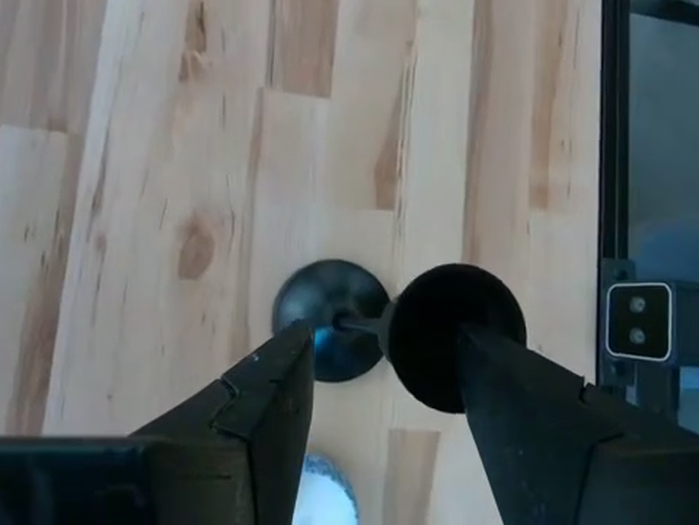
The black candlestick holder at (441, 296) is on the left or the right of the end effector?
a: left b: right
b
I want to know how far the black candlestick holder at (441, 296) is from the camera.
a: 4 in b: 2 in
a
